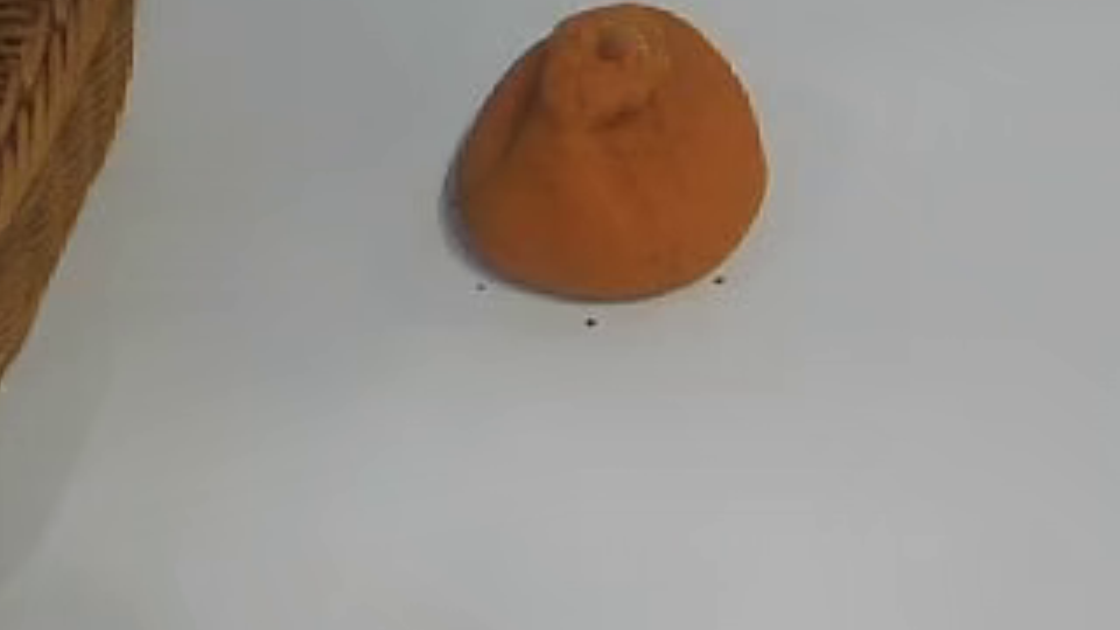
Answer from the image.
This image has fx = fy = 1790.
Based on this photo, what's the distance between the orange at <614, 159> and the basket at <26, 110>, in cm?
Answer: 14 centimeters
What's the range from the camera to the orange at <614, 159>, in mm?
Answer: 439 millimeters
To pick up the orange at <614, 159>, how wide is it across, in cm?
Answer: 8 centimeters
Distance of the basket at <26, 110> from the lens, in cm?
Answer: 42 centimeters
